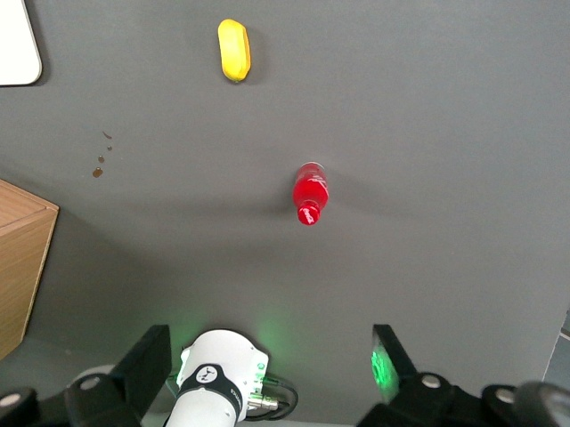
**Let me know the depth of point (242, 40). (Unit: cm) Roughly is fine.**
49 cm

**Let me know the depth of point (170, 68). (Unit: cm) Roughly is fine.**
54 cm

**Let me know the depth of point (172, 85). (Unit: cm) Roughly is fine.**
55 cm

